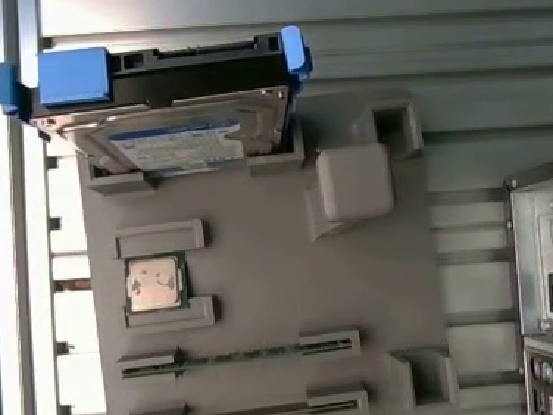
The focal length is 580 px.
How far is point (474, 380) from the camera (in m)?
0.373
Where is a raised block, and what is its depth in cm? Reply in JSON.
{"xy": [355, 180], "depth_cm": 23.1}
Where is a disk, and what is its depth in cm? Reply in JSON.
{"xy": [172, 111], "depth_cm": 22.9}
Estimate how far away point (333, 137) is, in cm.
37.1
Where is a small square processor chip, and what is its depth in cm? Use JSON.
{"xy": [158, 284], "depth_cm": 35.5}
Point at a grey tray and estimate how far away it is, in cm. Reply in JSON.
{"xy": [391, 295], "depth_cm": 36.7}
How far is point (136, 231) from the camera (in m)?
0.354
